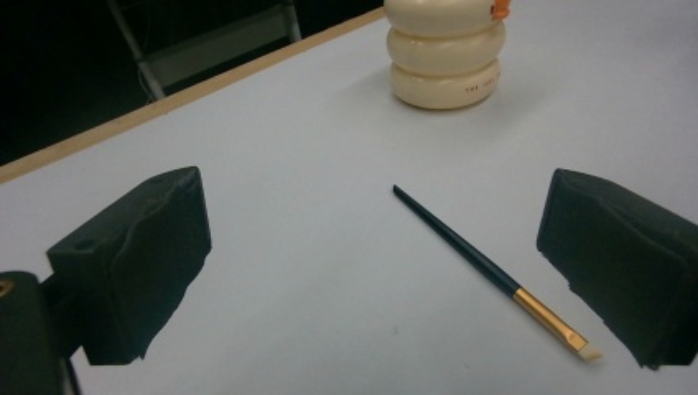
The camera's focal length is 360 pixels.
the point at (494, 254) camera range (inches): 8.1
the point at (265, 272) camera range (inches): 8.6
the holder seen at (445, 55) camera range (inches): 11.5
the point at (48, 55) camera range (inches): 62.7
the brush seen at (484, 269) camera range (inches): 7.8
